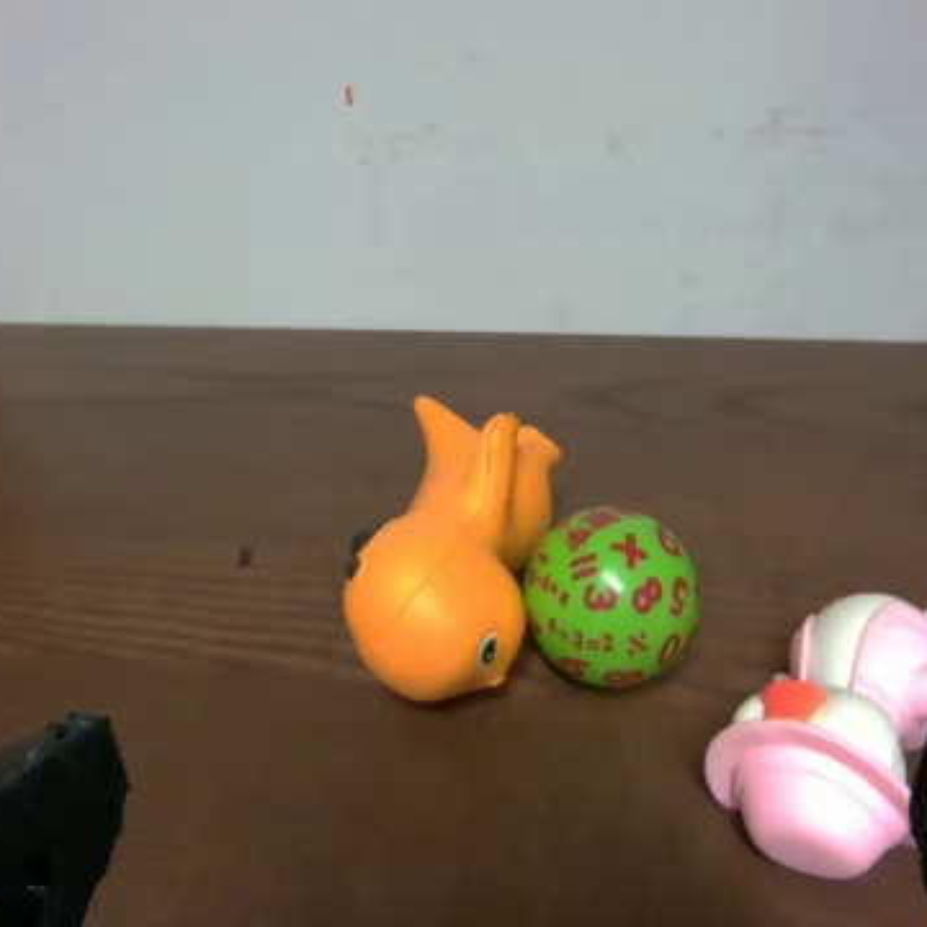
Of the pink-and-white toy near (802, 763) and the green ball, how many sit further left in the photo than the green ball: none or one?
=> None.
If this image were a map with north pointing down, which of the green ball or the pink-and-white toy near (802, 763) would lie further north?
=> The pink-and-white toy.
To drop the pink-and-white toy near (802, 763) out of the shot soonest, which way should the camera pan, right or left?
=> Left.
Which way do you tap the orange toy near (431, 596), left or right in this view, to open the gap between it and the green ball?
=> Left.
